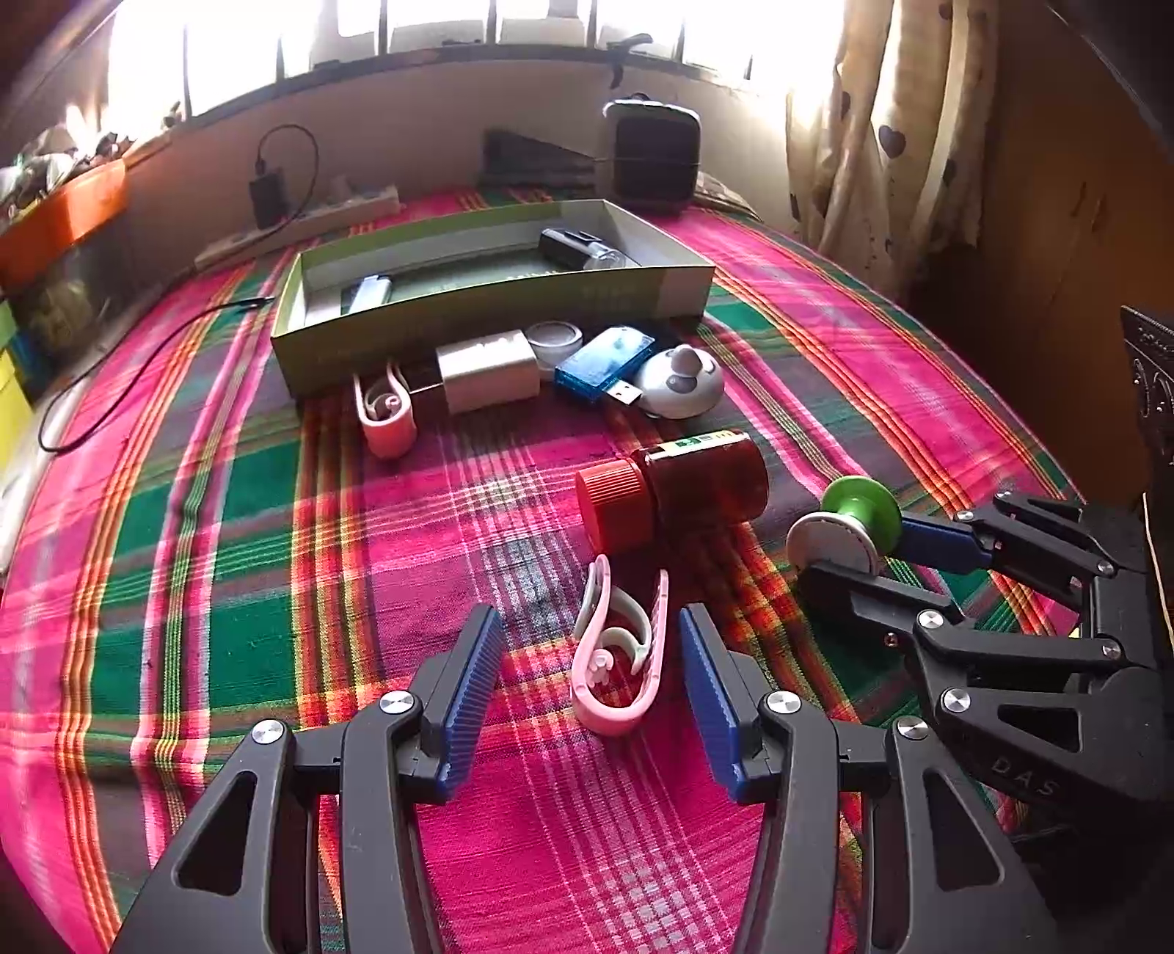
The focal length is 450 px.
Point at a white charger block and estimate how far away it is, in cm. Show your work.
Position in the image: (489, 368)
Edge pixels: (442, 382), (536, 361)
Size in pixels = sqrt((536 - 442)**2 + (382 - 361)**2) = 96 px
Actual size ~ 3.9 cm
Depth = focal length * actual size / size in pixels = 450 * 3.9 / 96 = 18.3 cm
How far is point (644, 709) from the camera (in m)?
0.10
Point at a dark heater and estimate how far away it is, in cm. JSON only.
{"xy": [654, 158], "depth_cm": 37.2}
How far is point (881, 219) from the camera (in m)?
0.48
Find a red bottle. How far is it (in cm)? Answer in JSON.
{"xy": [683, 489], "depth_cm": 12.9}
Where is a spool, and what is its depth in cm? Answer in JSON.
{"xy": [859, 514], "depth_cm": 12.8}
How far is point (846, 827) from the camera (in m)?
0.09
